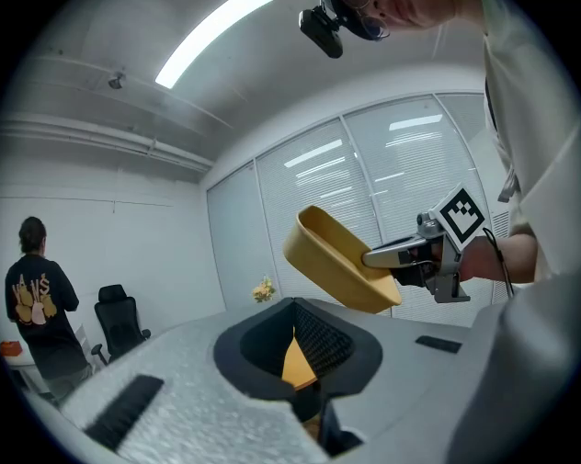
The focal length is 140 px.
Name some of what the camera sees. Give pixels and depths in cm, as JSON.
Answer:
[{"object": "container", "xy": [336, 261], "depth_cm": 12.6}]

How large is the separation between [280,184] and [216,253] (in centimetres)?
146.3

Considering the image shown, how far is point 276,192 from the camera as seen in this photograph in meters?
1.488

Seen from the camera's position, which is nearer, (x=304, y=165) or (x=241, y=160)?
(x=304, y=165)

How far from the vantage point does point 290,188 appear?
55.68 inches

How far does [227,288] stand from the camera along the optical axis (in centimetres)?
192.9

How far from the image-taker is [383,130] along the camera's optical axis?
0.959 meters

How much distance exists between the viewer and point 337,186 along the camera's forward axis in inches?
47.02

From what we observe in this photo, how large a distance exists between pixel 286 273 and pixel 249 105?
2.563 m

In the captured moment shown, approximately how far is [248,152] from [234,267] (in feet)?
5.213

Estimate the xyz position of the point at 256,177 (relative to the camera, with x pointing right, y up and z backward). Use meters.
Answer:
(-0.406, 0.657, -1.588)

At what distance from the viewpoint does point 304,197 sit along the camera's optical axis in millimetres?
1342

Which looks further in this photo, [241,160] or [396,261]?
[241,160]

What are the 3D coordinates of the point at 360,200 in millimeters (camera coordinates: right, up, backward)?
(608, 271, -1108)

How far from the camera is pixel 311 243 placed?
0.420ft

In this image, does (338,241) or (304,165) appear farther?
(304,165)

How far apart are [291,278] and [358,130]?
1645 mm

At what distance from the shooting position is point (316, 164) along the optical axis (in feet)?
4.185
